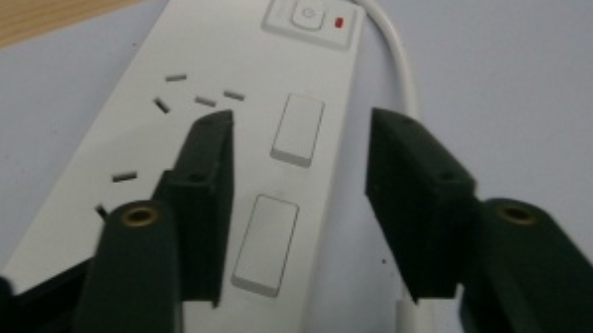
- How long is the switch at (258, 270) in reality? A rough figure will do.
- around 3 cm
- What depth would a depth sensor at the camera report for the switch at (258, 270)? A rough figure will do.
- around 13 cm
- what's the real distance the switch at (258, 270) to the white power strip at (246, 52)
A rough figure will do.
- around 9 cm
